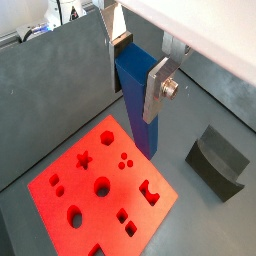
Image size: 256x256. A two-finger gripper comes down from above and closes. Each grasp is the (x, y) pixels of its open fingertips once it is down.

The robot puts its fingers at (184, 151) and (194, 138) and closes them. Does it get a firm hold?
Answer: No

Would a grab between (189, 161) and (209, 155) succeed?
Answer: Yes

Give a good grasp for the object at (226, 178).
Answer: [[194, 172], [211, 159]]

